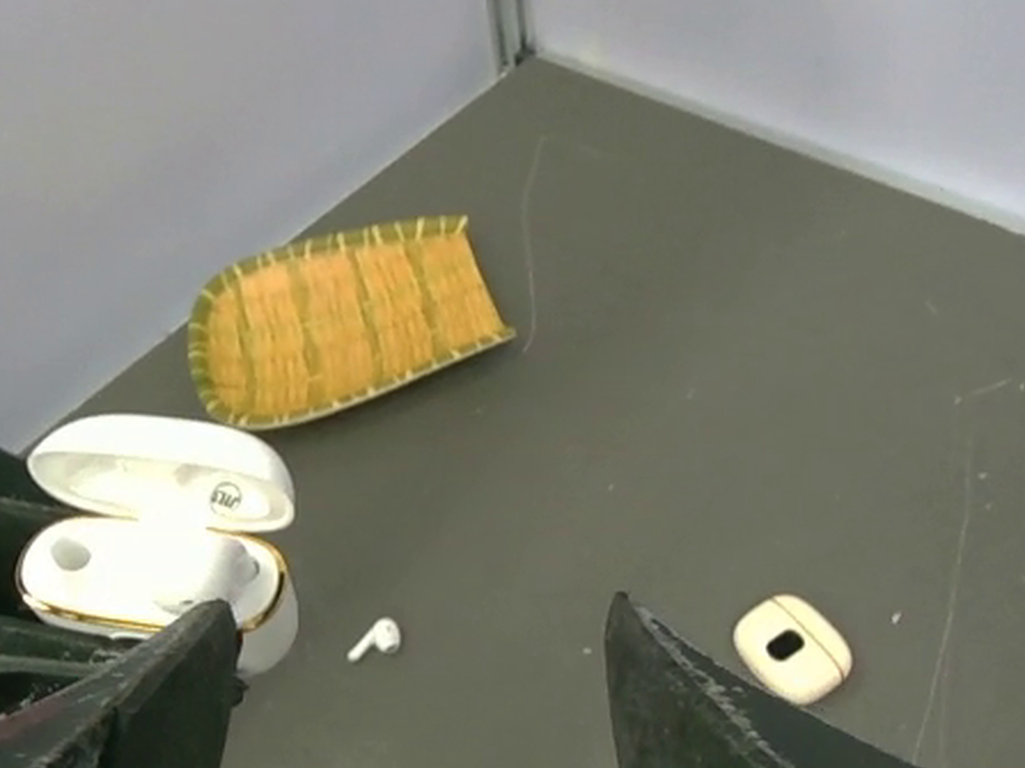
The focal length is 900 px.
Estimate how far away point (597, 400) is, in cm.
57.7
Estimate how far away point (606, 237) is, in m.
0.661
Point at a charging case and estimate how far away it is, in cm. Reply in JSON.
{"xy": [159, 581], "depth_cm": 16.8}
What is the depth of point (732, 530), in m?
0.508
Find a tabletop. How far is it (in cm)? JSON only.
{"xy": [815, 354], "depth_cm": 56.8}
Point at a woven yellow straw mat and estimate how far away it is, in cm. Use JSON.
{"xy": [347, 315], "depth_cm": 64.5}
